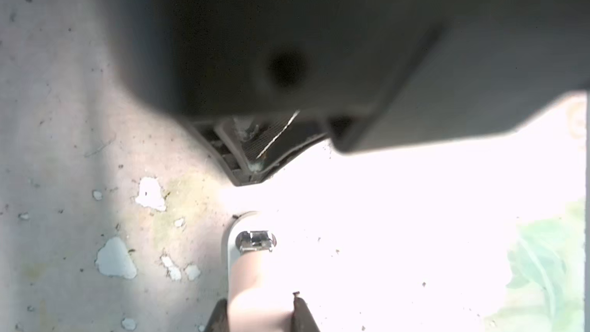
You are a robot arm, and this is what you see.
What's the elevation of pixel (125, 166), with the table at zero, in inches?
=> Relative to the table, the height of pixel (125, 166) is 0.0 inches.
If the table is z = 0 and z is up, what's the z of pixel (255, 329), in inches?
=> Measured up from the table, pixel (255, 329) is at 2.0 inches.
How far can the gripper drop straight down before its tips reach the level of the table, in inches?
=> The tool tip's height over the table is 1.5 inches.
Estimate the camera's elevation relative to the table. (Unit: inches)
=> The camera is 5.0 inches above the table.
